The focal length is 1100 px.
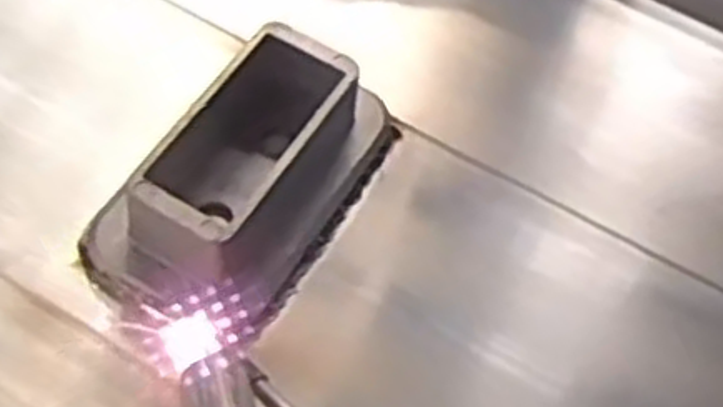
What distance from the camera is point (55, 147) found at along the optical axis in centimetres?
33.8

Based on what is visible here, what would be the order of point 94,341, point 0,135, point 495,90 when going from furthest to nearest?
point 495,90, point 0,135, point 94,341

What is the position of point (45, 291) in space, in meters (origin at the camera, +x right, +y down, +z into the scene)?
(-0.090, 0.025, 0.311)

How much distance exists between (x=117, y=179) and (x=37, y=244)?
0.031 m

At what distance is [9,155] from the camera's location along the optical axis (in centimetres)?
33.5

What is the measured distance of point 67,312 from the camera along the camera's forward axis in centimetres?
30.7

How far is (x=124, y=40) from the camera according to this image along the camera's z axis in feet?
1.179

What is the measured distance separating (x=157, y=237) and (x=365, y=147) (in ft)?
0.233

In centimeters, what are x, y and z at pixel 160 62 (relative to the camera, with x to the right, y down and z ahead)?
(-6.5, -4.6, 35.6)

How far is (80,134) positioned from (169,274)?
2.36 inches

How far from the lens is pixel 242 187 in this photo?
0.330 m

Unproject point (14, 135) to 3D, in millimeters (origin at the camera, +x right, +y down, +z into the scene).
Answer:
(-108, -21, 338)

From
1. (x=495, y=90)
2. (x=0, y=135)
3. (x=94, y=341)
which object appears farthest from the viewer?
(x=495, y=90)

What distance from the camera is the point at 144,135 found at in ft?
1.126

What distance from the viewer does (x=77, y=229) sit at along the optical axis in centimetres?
32.3

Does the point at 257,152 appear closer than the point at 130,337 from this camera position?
No

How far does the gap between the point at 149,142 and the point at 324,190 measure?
0.189 ft

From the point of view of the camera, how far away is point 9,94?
0.344 m

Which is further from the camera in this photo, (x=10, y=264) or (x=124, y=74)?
(x=124, y=74)

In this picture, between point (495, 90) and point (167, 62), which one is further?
point (495, 90)

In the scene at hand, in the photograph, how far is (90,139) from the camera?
34.1cm

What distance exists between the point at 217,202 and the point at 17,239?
0.059 meters
